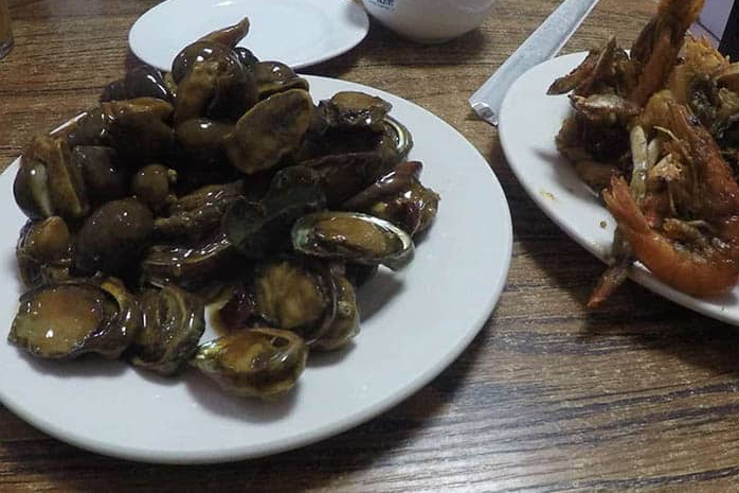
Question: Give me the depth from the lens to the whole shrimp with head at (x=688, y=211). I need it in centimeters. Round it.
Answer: The camera is 59 cm from the whole shrimp with head at (x=688, y=211).

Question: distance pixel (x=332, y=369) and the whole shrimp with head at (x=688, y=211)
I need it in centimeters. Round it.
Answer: About 22 cm.

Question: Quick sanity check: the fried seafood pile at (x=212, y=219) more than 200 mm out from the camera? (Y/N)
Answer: Y

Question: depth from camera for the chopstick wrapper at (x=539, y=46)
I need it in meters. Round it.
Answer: Close to 0.80 m.

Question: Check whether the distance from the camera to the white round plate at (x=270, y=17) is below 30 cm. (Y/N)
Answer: N

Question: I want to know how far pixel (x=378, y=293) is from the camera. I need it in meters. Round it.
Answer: Somewhere near 0.54 m.

